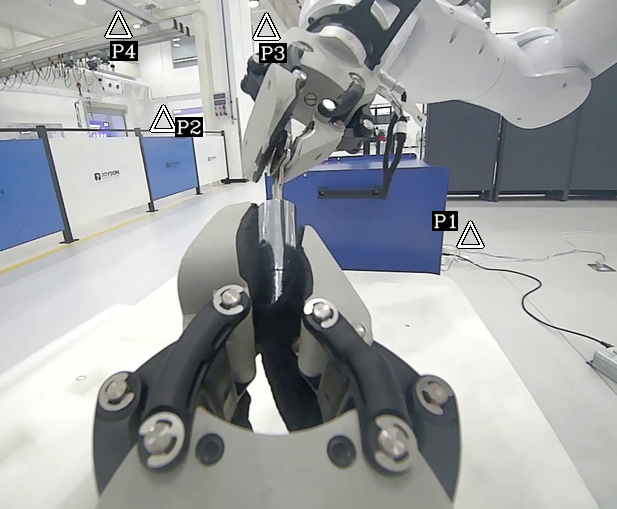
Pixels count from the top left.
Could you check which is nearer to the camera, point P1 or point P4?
point P1

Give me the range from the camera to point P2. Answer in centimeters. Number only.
595

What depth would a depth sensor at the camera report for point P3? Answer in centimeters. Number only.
632

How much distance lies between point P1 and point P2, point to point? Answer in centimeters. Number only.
601

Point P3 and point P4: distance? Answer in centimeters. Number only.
307

